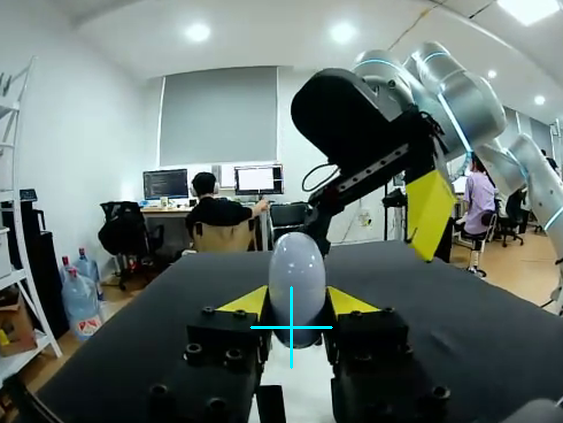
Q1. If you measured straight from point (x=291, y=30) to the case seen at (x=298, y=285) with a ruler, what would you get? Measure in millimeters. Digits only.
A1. 2581

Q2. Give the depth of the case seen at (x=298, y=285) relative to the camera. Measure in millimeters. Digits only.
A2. 91

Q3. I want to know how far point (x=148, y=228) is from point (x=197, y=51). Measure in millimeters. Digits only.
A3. 2092

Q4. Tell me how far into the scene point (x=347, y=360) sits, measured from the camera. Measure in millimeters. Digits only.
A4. 64

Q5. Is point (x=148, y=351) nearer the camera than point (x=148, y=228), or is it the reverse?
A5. point (x=148, y=351)

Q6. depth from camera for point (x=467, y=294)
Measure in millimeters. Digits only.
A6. 309

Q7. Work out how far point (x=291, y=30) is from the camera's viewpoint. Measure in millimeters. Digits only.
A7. 1918

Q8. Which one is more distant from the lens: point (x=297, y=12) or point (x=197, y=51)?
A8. point (x=197, y=51)

